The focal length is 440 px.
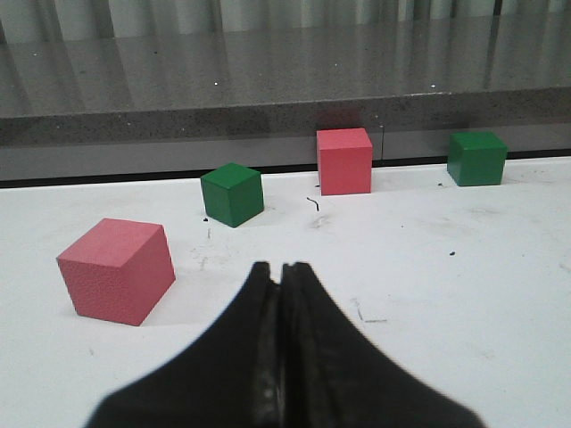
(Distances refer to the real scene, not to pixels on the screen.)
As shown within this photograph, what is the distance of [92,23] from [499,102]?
1.000 m

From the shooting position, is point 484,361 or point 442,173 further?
point 442,173

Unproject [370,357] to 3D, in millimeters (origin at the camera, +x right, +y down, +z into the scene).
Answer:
(14, 27, 74)

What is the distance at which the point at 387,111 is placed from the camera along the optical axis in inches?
21.16

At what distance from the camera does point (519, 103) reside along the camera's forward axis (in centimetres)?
53.2

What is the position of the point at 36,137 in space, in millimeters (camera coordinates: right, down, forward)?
(-318, -72, 561)

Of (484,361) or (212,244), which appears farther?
(212,244)

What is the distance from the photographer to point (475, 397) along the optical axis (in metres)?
0.278

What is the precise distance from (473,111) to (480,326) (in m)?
0.301

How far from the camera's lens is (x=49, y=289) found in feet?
1.299

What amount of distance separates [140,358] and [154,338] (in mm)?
19

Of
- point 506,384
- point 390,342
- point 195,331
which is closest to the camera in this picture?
point 506,384

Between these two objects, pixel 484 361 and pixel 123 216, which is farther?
pixel 123 216

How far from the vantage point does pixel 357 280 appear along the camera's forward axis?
0.381m

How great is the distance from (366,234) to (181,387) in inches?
15.46

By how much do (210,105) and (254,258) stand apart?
0.727 ft

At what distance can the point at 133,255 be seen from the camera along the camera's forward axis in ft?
1.092

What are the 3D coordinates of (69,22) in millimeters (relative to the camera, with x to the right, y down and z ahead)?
(-538, -425, 1094)

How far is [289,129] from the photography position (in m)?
0.553

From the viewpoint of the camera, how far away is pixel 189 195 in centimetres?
53.8

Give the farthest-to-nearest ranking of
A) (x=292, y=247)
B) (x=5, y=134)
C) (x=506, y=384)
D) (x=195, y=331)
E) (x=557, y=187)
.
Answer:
(x=5, y=134), (x=557, y=187), (x=292, y=247), (x=195, y=331), (x=506, y=384)

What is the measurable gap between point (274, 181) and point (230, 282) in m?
0.195

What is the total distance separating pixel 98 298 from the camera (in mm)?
344
